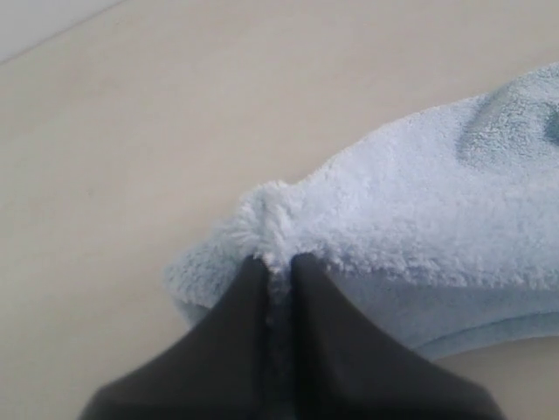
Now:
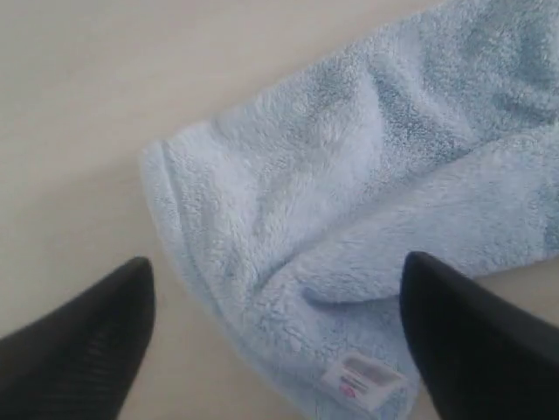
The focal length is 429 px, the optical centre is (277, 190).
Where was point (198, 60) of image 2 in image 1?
[208, 179]
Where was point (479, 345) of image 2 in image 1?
on the gripper
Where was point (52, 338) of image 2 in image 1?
on the gripper
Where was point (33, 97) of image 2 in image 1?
[58, 220]
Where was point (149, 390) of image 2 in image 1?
out of view
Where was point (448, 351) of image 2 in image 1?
on the gripper
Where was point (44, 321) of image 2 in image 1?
on the gripper
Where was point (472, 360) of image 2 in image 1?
on the gripper
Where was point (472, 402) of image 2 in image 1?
on the gripper
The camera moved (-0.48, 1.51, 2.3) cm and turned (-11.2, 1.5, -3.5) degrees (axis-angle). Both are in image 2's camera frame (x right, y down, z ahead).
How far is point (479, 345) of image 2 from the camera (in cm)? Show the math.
In image 1: it moves with the camera, so can't triangulate
Depth by eye: about 8.3 cm
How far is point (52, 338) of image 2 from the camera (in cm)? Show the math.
In image 1: it moves with the camera, so can't triangulate
Depth by eye: about 7.3 cm
